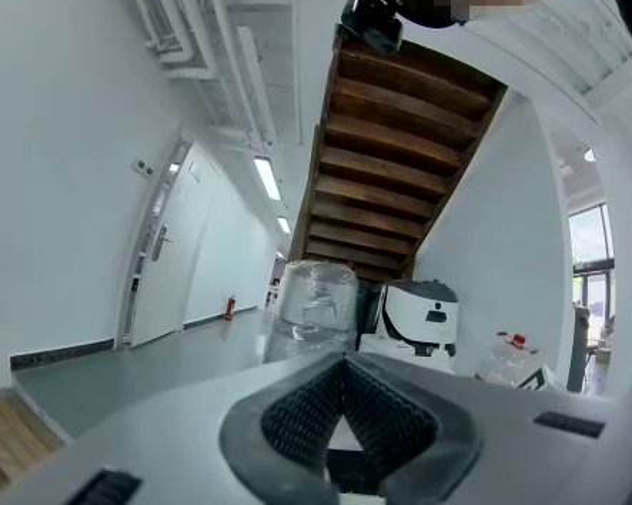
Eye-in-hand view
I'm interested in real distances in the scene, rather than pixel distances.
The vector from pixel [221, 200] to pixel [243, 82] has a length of 168 centimetres.
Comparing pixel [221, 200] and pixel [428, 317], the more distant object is pixel [221, 200].
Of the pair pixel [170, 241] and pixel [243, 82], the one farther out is pixel [170, 241].
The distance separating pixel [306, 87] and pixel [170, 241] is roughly 184 centimetres.
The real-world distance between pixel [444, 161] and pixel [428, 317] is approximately 121 centimetres.
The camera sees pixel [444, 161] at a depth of 146 centimetres.
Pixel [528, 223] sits 88 centimetres from the camera.
